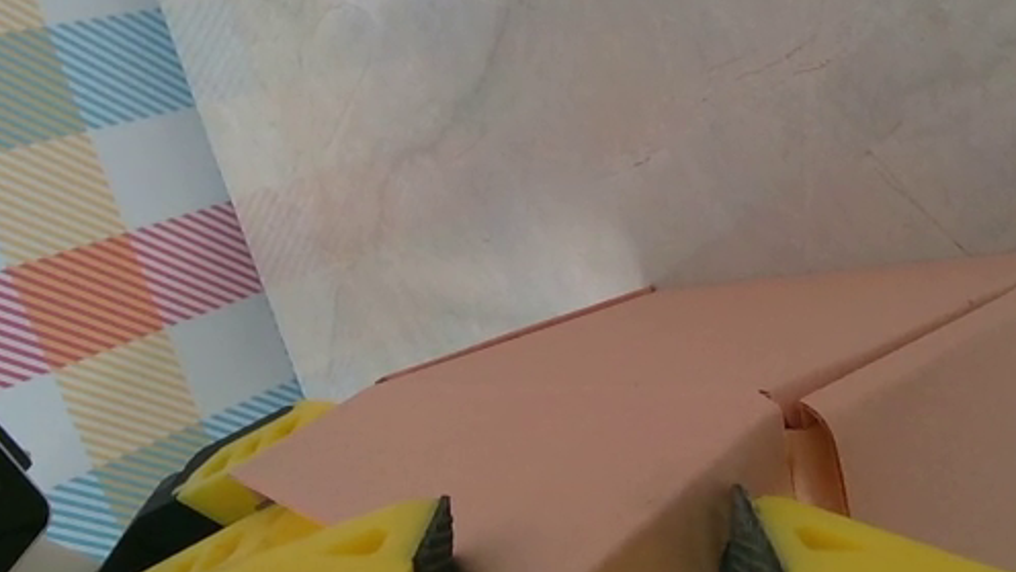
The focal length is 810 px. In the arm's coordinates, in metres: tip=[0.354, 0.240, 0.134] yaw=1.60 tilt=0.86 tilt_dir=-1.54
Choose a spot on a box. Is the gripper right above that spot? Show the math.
Box: pixel (711, 378)
Going straight down, the gripper lands at: (599, 534)
Offset right in the image: about -0.017 m (measured in the arm's xy plane; from this camera angle, the point appears right of the landing spot)
Offset up in the image: about -0.007 m (measured in the arm's xy plane; from this camera angle, the point appears above the landing spot)
Image right, in the arm's axes = (cos(yaw), sin(yaw)) = (cos(1.60), sin(1.60)) = (-0.029, 1.000)
Image up, in the arm's axes = (-sin(yaw), cos(yaw)) = (-1.000, -0.029)
Move = offset right * image right + offset up * image up = -0.017 * (-0.029, 1.000) + (-0.007) * (-1.000, -0.029) = (0.007, -0.017) m
New position = tip + move = (0.354, 0.240) + (0.007, -0.017) = (0.361, 0.223) m
Distance to move = sqrt(0.007^2 + (-0.017)^2) = 0.018 m
Lined up (within 0.02 m)? 0.018 < 0.02, so yes
